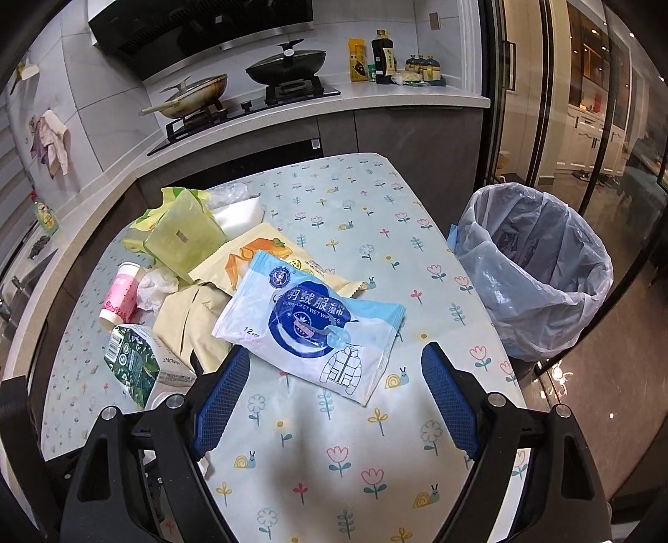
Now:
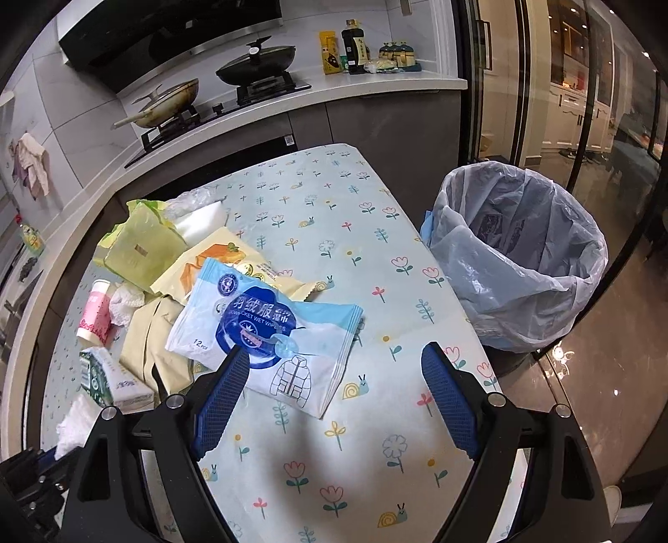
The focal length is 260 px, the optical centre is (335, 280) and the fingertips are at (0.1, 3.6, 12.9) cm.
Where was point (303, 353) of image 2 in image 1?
[354, 344]
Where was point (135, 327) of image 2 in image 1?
[167, 312]
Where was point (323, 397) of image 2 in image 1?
[369, 385]
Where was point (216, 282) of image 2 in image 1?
[267, 274]
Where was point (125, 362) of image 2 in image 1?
[166, 343]
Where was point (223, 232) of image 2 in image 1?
[266, 227]
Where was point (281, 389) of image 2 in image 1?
[331, 377]
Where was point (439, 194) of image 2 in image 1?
[467, 210]
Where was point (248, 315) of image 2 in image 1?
[304, 307]
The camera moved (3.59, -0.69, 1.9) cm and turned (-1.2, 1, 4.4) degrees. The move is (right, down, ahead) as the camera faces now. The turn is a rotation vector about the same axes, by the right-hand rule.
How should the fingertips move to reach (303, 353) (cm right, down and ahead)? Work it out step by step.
Same point in image 1: (354, 344)
Lens distortion: small
With the camera's turn undone = (354, 344) rotated by (1.2, -1, -4.4) degrees = (354, 337)
Shift in x = 354 - 303 = 51 px
Pixels from centre = 354 - 335 = 19 px
Depth = (focal length * move right - pixels from centre * move ahead) / shift = (260 * 3.59 - 19 * 1.9) / 51 = (933.4 - 36.1) / 51 = 897.3 / 51 = 17.6 cm
Right of the camera ≈ -2.3 cm
Down from the camera ≈ 5.1 cm
Offset = (right, down, depth) - fingertips = (-2.3, 5.1, 17.6) - (0.1, 3.6, 12.9) = (-2.4, 1.5, 4.7) cm
Between the fingers? no
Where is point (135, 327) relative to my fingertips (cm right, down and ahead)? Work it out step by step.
Same point in image 1: (167, 312)
Lens distortion: too large to triangulate
Depth by eye ≈ 22.6 cm
Right of the camera ≈ -22.9 cm
Down from the camera ≈ 5.3 cm
Offset = (right, down, depth) - fingertips = (-22.9, 5.3, 22.6) - (0.1, 3.6, 12.9) = (-23.0, 1.7, 9.7) cm
Between the fingers? no
